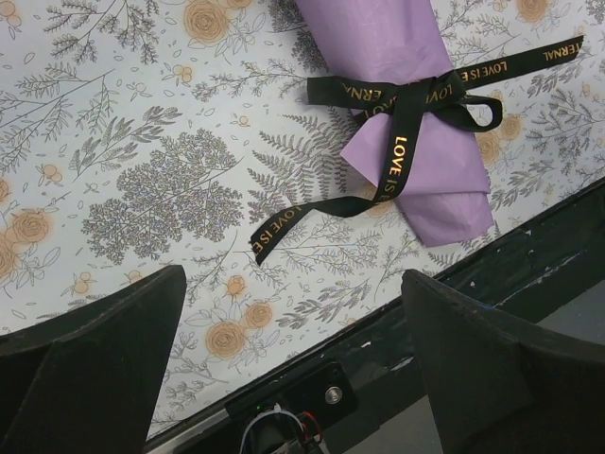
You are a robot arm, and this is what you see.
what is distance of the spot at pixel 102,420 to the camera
Around 88mm.
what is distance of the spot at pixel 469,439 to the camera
Around 92mm.
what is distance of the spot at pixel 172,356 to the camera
Around 361mm.
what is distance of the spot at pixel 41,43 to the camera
Around 304mm.
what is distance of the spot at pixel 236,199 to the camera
Around 358mm.
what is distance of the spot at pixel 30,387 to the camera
Around 64mm.
